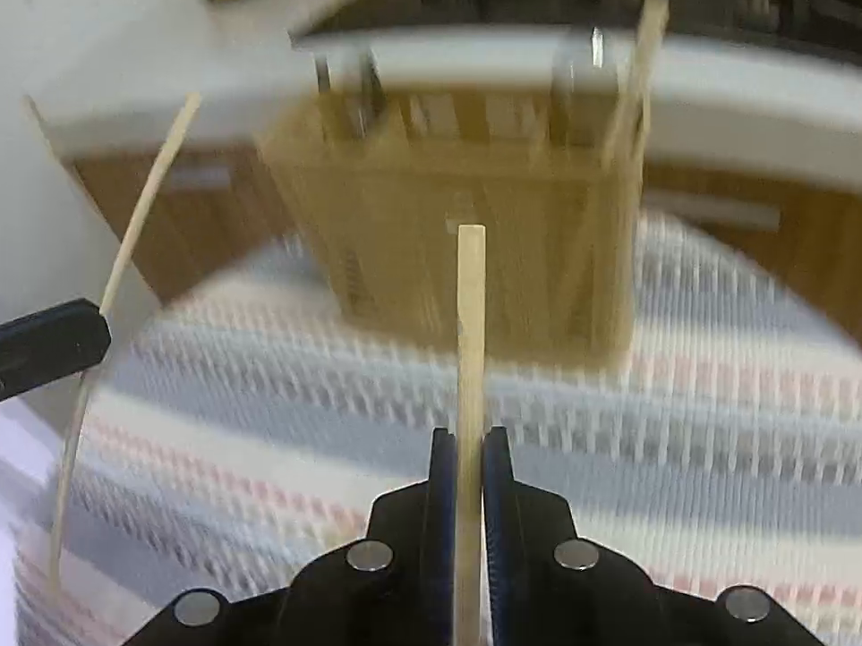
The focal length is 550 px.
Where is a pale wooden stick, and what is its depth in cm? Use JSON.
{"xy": [469, 236], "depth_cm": 14.2}
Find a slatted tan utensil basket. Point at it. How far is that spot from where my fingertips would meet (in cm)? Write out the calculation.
Where the fingertips would meet: pixel (473, 467), depth ≈ 12.9 cm
Slatted tan utensil basket: pixel (379, 204), depth ≈ 25.3 cm
Ahead = object depth − fingertip depth = 25.3 − 12.9 = 12.4 cm
Right of the fingertips ≈ -4.3 cm
Down from the fingertips ≈ -8.9 cm
Straight-line distance = √(ahead² + right² + down²) = √(12.4² + (-4.3)² + (-8.9)²) = 15.9 cm
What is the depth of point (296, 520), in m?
0.277
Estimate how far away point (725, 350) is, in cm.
30.0
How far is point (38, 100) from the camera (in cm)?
46.7
